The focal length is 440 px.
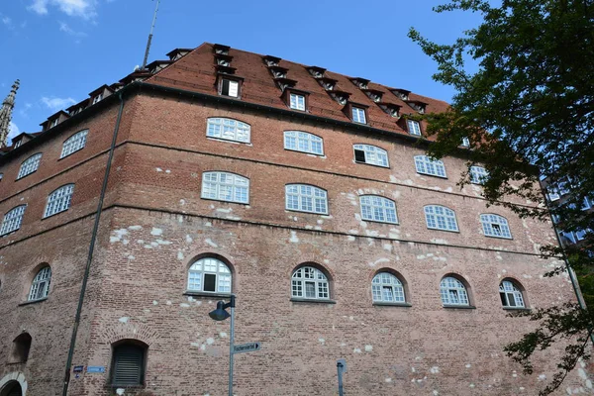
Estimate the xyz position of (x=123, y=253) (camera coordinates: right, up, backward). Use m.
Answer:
(-5.75, -1.85, -14.49)

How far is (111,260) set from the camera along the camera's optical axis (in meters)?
14.2

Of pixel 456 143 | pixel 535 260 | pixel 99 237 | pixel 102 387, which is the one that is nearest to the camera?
pixel 456 143

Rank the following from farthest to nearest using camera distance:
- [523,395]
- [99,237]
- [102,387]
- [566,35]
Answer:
[523,395], [99,237], [102,387], [566,35]

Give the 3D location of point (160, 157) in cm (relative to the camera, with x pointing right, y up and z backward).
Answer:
(-524, 154, -1683)

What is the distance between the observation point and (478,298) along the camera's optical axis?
1903 centimetres

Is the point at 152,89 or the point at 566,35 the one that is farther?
the point at 152,89

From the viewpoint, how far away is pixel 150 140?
17.2 m

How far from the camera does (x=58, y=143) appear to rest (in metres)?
20.4

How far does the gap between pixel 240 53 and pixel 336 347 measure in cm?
1820

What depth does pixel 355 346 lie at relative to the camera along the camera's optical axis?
625 inches

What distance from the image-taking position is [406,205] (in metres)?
20.0

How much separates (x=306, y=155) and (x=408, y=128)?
676cm

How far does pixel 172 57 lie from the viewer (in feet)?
78.6

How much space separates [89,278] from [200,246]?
12.1ft

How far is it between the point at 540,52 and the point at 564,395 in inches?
634

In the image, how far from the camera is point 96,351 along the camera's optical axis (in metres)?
12.9

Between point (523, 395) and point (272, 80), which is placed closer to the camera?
point (523, 395)

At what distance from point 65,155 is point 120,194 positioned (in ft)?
19.4

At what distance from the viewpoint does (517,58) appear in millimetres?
9375

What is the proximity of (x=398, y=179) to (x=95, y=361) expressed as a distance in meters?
14.4

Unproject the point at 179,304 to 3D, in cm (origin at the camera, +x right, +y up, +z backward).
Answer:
(-384, -349, -1434)

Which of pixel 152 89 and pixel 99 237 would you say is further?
pixel 152 89
